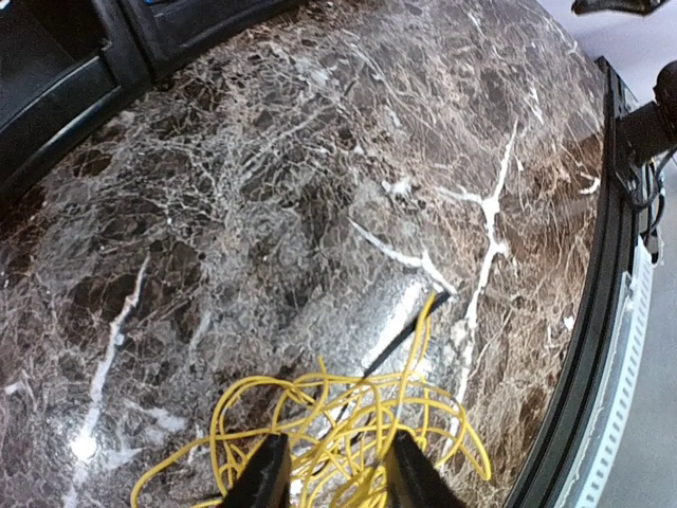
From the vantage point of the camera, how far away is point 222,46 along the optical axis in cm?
17.8

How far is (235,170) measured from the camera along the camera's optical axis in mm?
164

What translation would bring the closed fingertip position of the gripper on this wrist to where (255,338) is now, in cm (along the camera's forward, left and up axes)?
(5.7, 3.4, 1.9)

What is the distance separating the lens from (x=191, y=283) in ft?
0.479

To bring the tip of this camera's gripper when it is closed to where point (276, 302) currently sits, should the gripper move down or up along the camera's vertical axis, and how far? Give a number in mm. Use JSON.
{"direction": "up", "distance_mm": 34}

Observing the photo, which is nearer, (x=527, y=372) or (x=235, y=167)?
(x=235, y=167)

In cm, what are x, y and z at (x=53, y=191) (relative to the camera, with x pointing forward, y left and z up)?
(13.1, 12.6, 2.9)

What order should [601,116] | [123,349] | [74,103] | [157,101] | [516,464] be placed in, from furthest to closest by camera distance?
[601,116]
[516,464]
[157,101]
[123,349]
[74,103]

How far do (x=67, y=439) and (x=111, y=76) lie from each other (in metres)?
0.151

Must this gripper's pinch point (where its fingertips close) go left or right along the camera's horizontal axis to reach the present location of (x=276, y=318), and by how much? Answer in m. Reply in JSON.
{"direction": "left", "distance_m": 0.025}

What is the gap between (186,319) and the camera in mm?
142

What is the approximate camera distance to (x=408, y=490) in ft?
0.203

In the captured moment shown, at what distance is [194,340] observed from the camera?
0.141 metres

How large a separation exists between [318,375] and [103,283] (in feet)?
0.335

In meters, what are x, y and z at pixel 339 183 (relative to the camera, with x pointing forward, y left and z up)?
(0.181, -0.005, 0.036)

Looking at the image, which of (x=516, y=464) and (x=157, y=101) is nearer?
(x=157, y=101)

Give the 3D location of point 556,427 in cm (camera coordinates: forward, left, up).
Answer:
(19.7, -15.7, -11.8)

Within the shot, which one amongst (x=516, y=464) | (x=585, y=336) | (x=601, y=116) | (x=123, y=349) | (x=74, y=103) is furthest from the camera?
(x=601, y=116)

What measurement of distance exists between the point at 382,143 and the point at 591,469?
29.2 centimetres

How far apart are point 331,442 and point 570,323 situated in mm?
193

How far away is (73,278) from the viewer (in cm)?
12.8

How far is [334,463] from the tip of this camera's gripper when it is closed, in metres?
0.065

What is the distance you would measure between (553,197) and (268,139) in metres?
0.219

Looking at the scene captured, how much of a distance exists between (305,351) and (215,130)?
0.113m

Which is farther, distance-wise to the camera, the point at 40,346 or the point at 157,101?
the point at 157,101

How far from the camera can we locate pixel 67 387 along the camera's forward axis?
11.7 centimetres

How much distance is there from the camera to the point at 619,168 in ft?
0.977
